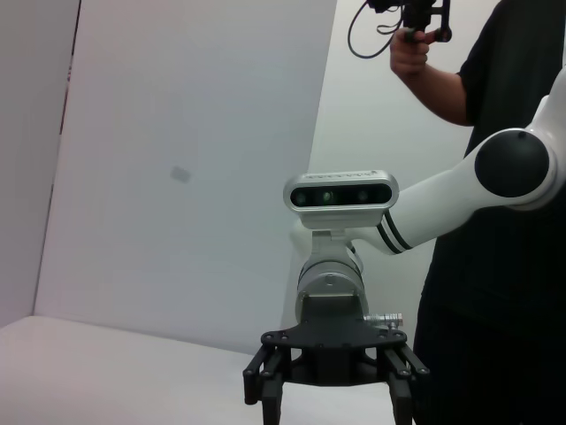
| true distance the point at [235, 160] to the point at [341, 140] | 37.2 in |
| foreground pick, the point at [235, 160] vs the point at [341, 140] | the point at [235, 160] |
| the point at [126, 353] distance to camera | 30.2 in |
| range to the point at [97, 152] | 33.7 in |
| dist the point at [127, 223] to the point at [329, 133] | 39.7 in |
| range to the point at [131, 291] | 34.2 in |
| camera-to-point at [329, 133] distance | 68.6 in |
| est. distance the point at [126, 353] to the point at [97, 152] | 12.4 in |
